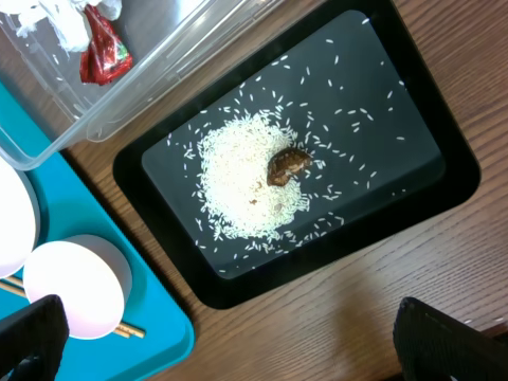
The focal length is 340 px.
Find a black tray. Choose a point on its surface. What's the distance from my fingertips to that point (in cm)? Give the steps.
Where the fingertips would meet: pixel (228, 315), depth ≈ 9.5 cm
Black tray: pixel (409, 146), depth ≈ 29.8 cm
Forward = object depth − fingertip depth = 29.8 − 9.5 = 20.3 cm
Right of the fingertips ≈ 15.7 cm
Down from the fingertips ≈ -7.2 cm
Distance = √(forward² + right² + down²) = √(20.3² + 15.7² + (-7.2)²) = 26.7 cm
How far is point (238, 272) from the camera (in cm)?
37.1
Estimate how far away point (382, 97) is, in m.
0.291
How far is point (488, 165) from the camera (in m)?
0.290
